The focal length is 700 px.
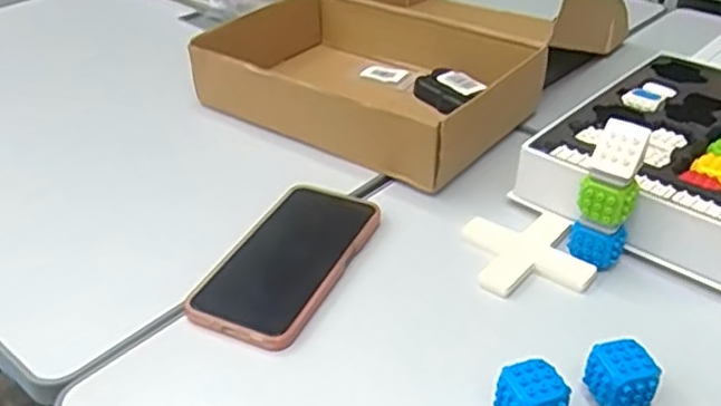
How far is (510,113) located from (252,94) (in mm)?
253

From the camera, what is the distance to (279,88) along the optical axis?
66.6 centimetres

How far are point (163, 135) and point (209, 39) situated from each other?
1.756 feet

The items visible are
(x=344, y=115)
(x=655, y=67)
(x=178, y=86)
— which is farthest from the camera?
(x=178, y=86)

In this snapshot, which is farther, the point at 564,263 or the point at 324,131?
the point at 324,131

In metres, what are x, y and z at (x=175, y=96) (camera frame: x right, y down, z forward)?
(-0.309, -0.178, 1.174)

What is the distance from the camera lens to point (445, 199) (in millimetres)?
608

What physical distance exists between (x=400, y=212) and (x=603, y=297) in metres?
0.174

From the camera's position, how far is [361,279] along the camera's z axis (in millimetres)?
519

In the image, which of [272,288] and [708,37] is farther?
[708,37]

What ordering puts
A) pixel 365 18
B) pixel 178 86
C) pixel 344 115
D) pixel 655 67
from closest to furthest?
1. pixel 344 115
2. pixel 655 67
3. pixel 365 18
4. pixel 178 86

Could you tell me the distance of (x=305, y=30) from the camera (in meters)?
0.832

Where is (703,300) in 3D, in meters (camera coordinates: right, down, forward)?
(0.248, 0.070, 0.506)

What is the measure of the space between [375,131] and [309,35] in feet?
0.889

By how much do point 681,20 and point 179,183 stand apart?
0.903m

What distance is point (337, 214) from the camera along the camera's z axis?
0.578m

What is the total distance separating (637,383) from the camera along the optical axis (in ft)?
1.321

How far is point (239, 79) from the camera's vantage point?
2.252 ft

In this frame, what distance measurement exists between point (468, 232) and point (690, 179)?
0.588 ft

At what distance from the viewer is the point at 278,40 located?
81.8 centimetres

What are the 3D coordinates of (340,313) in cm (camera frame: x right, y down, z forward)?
(-1.4, 7.8, 49.3)

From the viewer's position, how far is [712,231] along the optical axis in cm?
49.9

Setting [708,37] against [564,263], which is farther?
[708,37]
